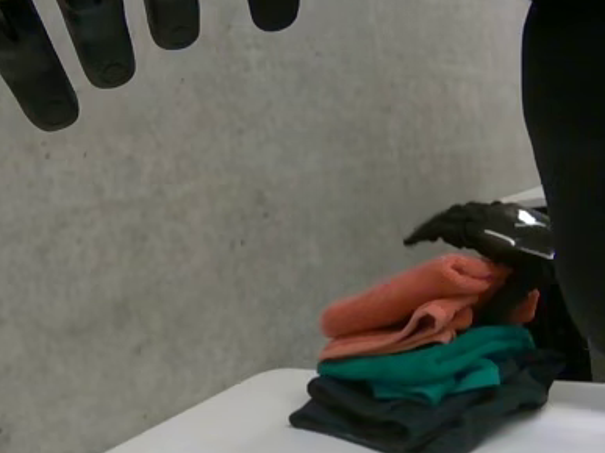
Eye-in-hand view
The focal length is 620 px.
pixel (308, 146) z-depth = 44.9 in
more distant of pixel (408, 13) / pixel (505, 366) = pixel (408, 13)
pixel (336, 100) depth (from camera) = 48.1 in
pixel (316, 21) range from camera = 46.9 in
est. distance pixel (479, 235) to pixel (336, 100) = 25.9 in
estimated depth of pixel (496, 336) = 24.7 in
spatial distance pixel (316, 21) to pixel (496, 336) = 30.6 in
